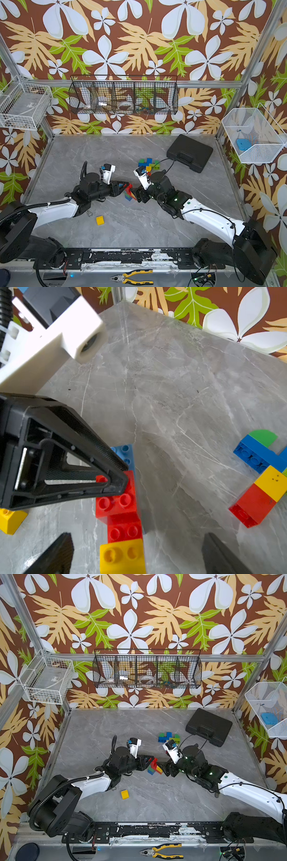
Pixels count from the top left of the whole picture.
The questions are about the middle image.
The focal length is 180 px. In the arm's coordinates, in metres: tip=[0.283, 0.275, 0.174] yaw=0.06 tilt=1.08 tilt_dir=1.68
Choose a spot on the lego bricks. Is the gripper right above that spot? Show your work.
Lego bricks: pixel (120, 503)
Spot straight below the gripper: (141, 550)
Gap right in the image ~ -0.015 m
Gap up in the image ~ 0.028 m
Image right, in the arm's axes = (cos(yaw), sin(yaw)) = (cos(0.06), sin(0.06)) = (0.998, 0.060)
Image up, in the arm's axes = (-sin(yaw), cos(yaw)) = (-0.060, 0.998)
Move = gap right * image right + gap up * image up = -0.015 * (0.998, 0.060) + 0.028 * (-0.060, 0.998) = (-0.017, 0.027) m
Target = tip + move = (0.283, 0.275) + (-0.017, 0.027) = (0.266, 0.302) m
Length of the move = sqrt((-0.017)**2 + 0.027**2) = 0.032 m
Lined up (within 0.02 m)? 0.032 >= 0.02, so no
